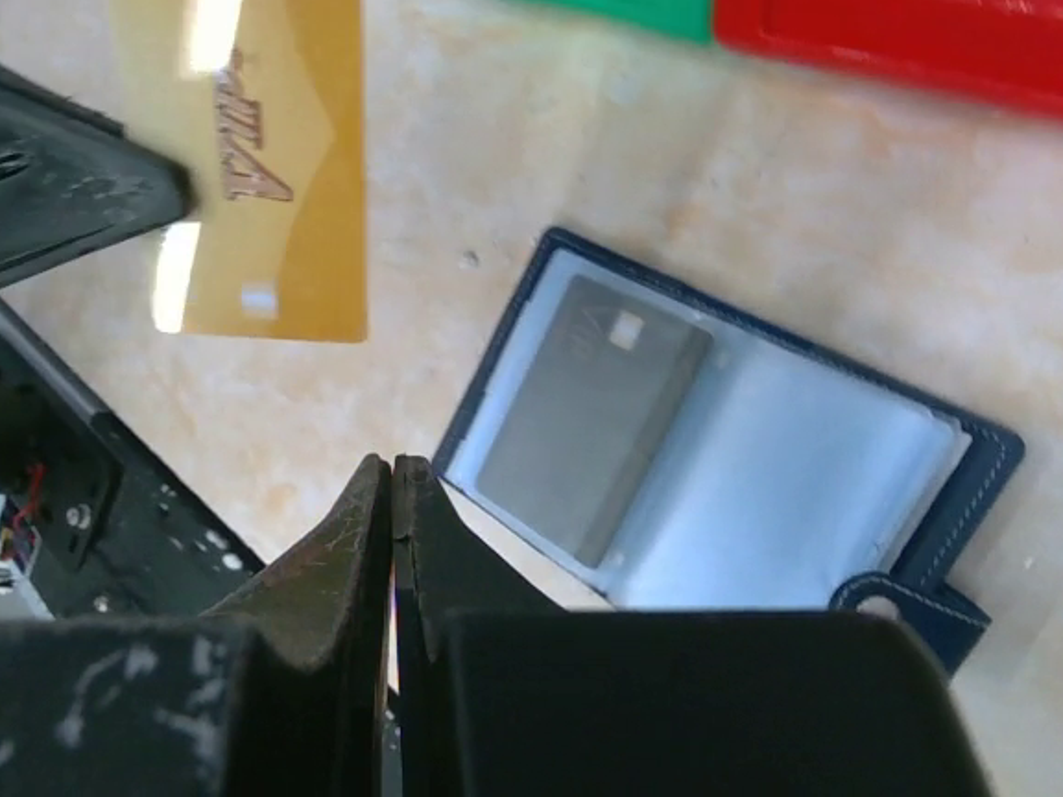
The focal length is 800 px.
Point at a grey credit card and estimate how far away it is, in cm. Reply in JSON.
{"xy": [617, 358], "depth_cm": 26.1}
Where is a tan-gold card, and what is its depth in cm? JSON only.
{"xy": [237, 21], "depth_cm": 16.4}
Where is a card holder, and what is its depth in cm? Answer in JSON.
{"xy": [949, 620], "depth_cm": 19.2}
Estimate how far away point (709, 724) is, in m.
0.031
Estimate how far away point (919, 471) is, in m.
0.207
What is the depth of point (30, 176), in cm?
17.7
